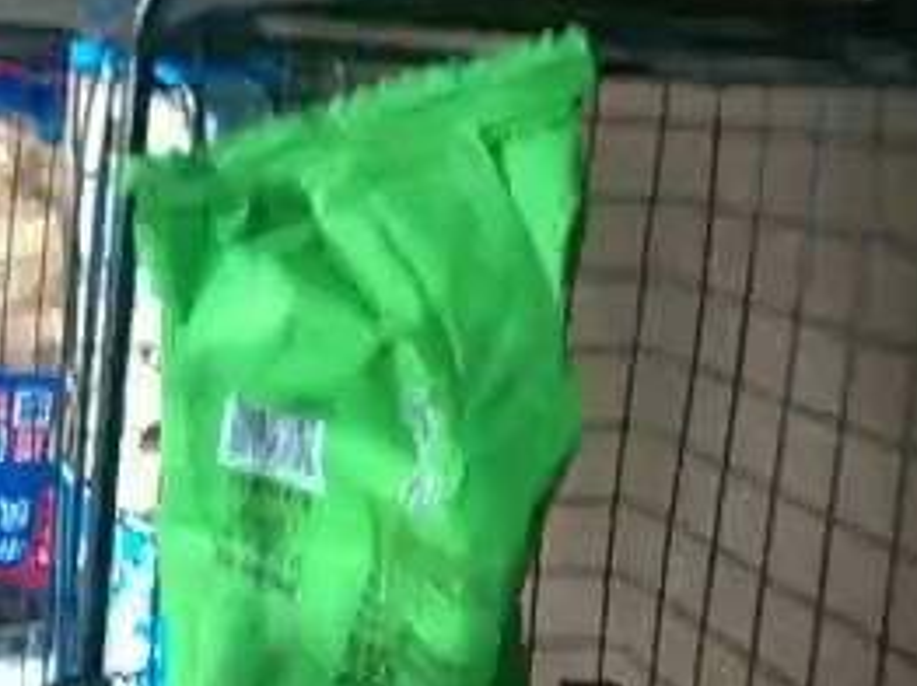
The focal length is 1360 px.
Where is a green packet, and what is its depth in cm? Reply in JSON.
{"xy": [362, 260], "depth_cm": 15.4}
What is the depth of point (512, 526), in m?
0.159
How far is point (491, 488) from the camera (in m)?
0.156
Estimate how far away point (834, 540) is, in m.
0.689
